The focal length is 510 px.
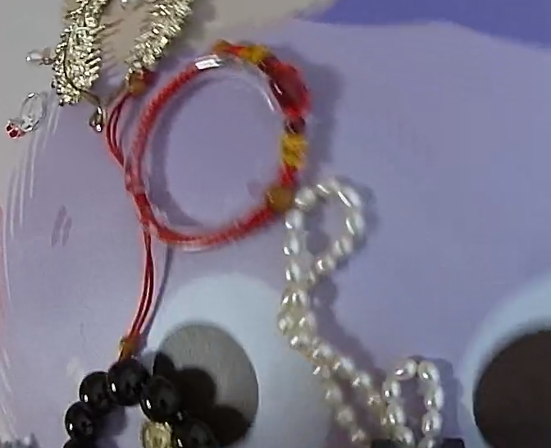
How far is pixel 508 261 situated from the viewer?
0.111 meters

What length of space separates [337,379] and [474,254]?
0.048 meters

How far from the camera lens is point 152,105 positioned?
163mm

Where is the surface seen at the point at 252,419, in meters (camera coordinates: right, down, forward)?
(-0.008, 0.056, 0.139)

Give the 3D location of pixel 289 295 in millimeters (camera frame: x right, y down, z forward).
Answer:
(4, 19, 135)

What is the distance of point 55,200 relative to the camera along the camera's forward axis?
186mm

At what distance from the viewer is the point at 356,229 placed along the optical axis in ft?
0.423

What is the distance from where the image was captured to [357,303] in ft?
0.417

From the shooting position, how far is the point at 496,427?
0.353ft

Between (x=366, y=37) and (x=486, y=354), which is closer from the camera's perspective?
(x=486, y=354)

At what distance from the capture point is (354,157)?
13.1 centimetres

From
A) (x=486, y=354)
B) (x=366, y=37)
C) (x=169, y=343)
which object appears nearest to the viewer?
(x=486, y=354)

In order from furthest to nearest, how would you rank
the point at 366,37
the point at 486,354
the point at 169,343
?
the point at 169,343
the point at 366,37
the point at 486,354

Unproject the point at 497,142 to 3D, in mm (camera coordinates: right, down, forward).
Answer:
(53, -22, 115)

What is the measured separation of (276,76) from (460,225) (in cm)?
6.5

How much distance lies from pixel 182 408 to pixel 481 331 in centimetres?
9.1

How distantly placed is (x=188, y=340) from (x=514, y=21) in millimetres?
130

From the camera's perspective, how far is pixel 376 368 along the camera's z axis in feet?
0.404

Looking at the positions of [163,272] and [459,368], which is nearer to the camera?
[459,368]

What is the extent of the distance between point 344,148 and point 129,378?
9.3cm

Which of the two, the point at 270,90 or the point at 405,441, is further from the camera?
the point at 270,90

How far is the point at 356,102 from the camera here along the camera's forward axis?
133 millimetres

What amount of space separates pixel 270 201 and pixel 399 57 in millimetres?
52
